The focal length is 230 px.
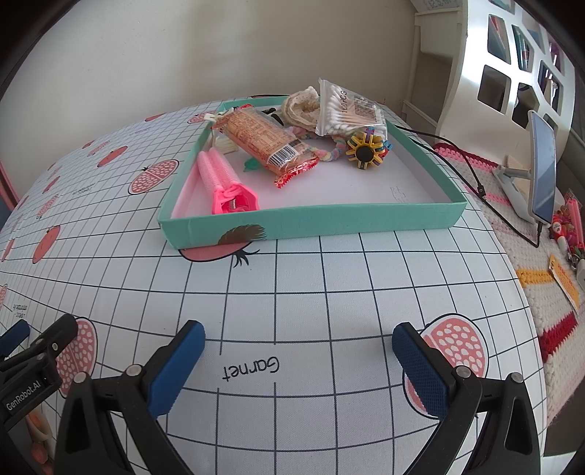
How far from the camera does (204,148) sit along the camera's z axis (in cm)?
20.9

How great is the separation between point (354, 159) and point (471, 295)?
158mm

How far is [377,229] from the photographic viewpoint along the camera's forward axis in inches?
6.02

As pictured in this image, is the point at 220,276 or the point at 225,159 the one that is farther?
the point at 225,159

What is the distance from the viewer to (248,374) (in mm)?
99

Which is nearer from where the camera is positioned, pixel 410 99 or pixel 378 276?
pixel 378 276

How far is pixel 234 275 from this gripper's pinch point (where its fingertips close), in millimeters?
46

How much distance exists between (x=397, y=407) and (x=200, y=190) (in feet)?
0.707

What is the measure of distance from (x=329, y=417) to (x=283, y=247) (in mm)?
105

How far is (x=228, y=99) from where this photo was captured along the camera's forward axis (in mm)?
386

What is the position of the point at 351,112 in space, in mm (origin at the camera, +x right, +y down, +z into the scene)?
(56, -149, 204)

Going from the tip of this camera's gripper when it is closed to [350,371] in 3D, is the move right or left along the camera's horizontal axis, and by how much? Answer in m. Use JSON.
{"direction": "right", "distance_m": 0.025}

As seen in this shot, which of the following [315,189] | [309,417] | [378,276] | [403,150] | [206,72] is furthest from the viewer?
[206,72]

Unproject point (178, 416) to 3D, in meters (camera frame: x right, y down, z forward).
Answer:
(-0.062, 0.085, 0.081)

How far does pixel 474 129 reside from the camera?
0.777ft

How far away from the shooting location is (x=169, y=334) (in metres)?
0.108

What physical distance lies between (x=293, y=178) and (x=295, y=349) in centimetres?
14.1

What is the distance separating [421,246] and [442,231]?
0.035m

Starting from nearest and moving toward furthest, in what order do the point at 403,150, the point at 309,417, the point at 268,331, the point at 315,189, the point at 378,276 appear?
the point at 309,417 < the point at 268,331 < the point at 378,276 < the point at 315,189 < the point at 403,150

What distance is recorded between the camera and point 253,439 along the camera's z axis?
0.256ft

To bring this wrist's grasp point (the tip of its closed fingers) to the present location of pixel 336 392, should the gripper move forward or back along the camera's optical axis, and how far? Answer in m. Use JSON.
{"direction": "back", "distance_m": 0.036}

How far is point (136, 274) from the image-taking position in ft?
0.433

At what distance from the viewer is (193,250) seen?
144mm

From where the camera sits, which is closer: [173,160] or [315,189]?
[315,189]

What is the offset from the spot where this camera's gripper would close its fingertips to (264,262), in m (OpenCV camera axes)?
(-0.022, -0.030, 0.010)

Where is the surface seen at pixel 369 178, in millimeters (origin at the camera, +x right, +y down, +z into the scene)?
(65, -67, 194)

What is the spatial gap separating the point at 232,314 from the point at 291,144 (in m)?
0.139
